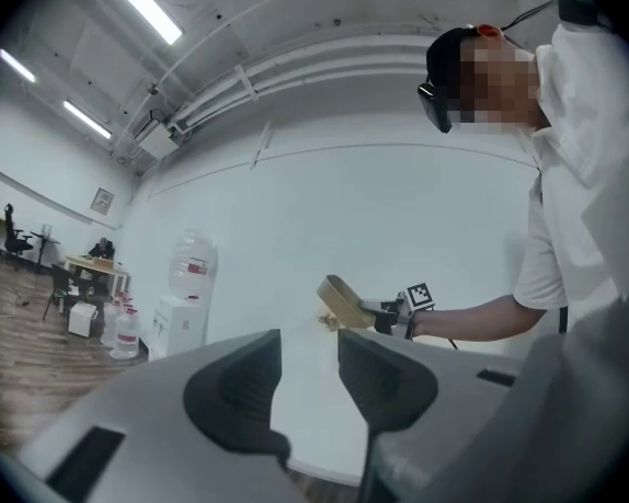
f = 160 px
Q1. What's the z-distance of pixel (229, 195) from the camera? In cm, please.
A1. 134.4 cm.

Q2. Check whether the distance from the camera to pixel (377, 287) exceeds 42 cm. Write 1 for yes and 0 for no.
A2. 1

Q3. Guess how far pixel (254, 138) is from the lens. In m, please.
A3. 1.575 m.

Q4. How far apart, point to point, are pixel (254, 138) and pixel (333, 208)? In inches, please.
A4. 55.2 in.

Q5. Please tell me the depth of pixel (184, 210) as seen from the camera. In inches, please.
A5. 60.6 in.

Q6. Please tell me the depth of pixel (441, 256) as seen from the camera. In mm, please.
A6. 746 mm.

